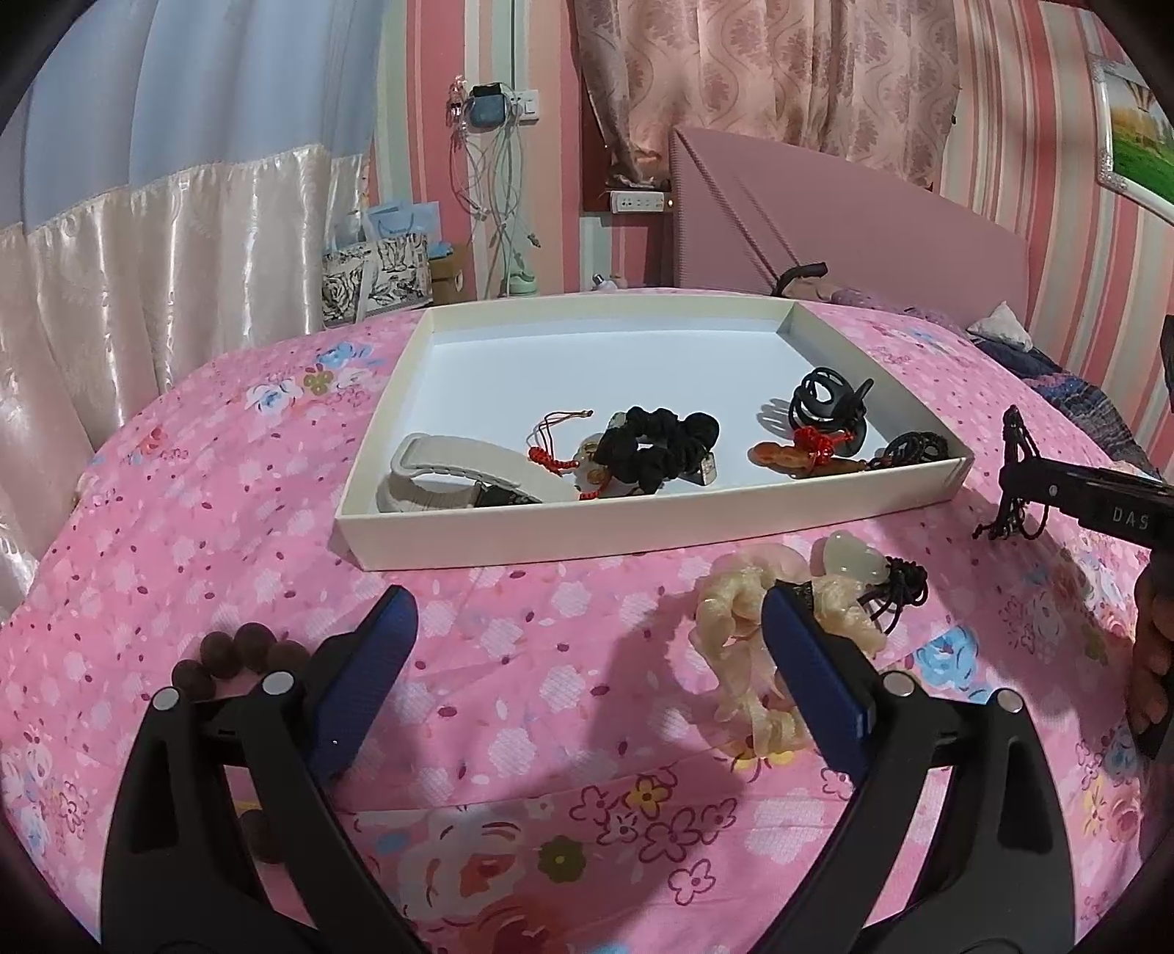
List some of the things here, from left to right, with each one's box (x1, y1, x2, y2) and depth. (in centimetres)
- patterned bag: [322, 233, 431, 328], 65.5 cm
- white shallow box: [336, 293, 973, 570], 31.0 cm
- white strap: [376, 473, 483, 513], 18.3 cm
- white strap: [391, 433, 579, 503], 17.8 cm
- red string: [528, 409, 593, 476], 24.5 cm
- black scrunchie: [593, 407, 720, 495], 19.9 cm
- pink headboard: [671, 128, 1029, 327], 98.2 cm
- cream scrunchie: [690, 544, 886, 757], 12.2 cm
- brown pendant: [748, 442, 867, 478], 21.9 cm
- black scrunchie: [788, 367, 874, 457], 28.7 cm
- red string: [793, 426, 851, 470], 21.2 cm

